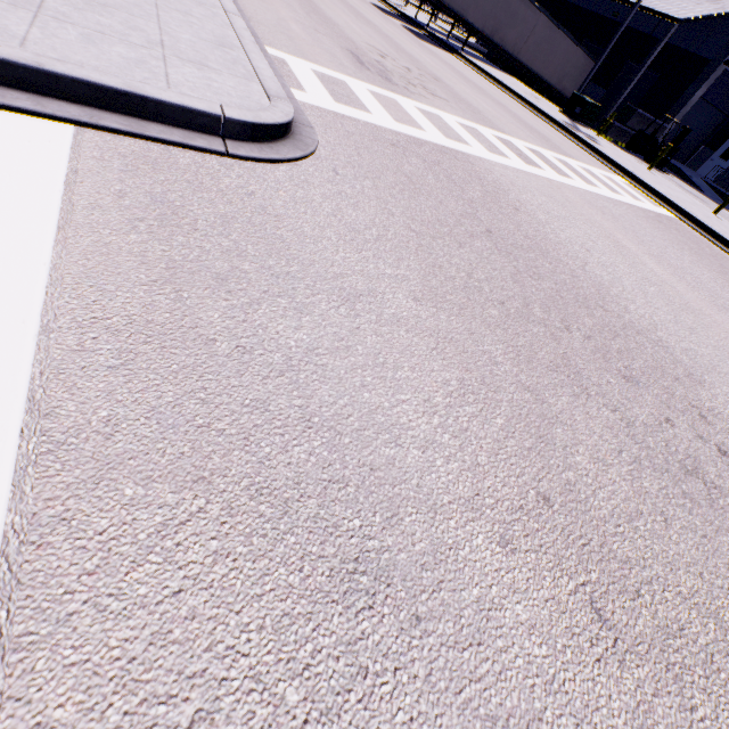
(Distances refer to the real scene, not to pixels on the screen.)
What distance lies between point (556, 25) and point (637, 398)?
110 ft

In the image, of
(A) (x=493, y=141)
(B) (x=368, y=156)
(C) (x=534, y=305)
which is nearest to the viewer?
(C) (x=534, y=305)

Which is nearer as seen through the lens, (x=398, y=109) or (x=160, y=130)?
(x=160, y=130)

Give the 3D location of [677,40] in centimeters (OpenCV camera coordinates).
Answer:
(2079, -2155, 2423)

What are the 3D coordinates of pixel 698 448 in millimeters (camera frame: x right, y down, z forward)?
(3490, 874, 3805)

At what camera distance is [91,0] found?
5.00 meters

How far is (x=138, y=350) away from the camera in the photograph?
2.21 metres

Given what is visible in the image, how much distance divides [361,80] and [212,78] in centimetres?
576

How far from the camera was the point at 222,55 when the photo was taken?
553 centimetres

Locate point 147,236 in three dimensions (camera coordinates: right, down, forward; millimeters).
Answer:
(-1703, -1006, 2861)

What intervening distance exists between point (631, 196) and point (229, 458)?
1603cm

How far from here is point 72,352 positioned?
206 cm

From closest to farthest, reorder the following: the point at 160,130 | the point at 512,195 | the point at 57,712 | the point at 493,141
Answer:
the point at 57,712
the point at 160,130
the point at 512,195
the point at 493,141

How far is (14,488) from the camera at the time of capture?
158 centimetres

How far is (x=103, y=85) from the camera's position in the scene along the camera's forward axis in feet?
11.8

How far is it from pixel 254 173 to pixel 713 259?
528 inches

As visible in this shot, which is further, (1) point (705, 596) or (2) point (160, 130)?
(2) point (160, 130)

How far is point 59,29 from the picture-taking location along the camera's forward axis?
4055 millimetres

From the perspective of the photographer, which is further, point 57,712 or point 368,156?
point 368,156

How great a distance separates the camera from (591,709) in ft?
6.07

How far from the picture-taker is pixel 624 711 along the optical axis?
190 centimetres

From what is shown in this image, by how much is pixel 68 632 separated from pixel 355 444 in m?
1.52

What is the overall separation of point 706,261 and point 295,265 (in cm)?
1249
